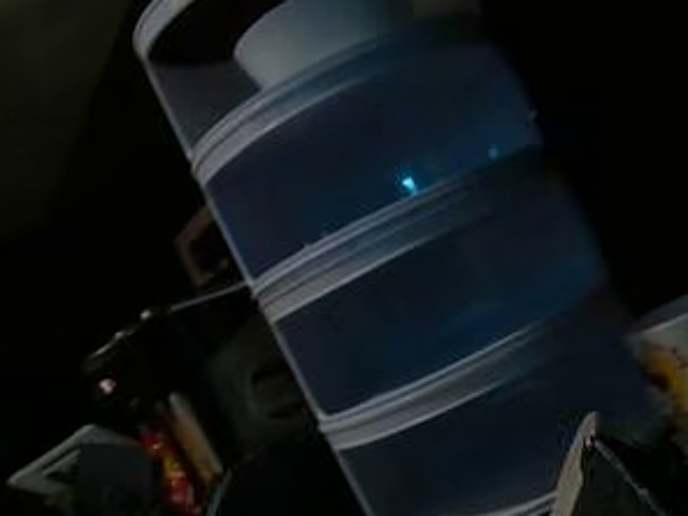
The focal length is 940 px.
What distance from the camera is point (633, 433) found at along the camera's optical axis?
59.5cm

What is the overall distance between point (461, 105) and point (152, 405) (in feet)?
1.424

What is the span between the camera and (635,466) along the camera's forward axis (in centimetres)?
9.2

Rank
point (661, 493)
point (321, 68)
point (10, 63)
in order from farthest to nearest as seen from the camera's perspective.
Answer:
point (10, 63), point (321, 68), point (661, 493)

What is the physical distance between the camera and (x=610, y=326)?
0.600 metres

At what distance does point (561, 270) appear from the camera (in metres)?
0.619

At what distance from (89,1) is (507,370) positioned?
0.742 m

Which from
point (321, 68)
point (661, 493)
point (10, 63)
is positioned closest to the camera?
point (661, 493)

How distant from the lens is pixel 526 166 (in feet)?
2.025

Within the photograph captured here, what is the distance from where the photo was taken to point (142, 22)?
2.152ft

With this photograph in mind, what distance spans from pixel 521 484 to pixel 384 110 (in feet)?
0.844

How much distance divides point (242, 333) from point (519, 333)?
15.54 inches

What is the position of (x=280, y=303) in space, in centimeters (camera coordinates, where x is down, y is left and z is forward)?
(3.1, 4.4, 64.4)

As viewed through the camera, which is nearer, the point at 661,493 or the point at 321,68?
the point at 661,493

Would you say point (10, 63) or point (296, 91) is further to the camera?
point (10, 63)

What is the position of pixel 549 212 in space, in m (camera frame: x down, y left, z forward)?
(-0.031, -0.136, 0.625)

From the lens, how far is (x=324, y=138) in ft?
2.046

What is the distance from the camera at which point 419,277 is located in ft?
1.962

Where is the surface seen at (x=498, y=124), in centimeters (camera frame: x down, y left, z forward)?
(-9.1, -10.4, 64.1)

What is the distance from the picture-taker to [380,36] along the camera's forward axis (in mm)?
614

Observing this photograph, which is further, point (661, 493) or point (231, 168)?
point (231, 168)

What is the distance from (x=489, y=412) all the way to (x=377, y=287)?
0.106 m

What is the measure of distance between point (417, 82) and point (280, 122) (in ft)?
0.306
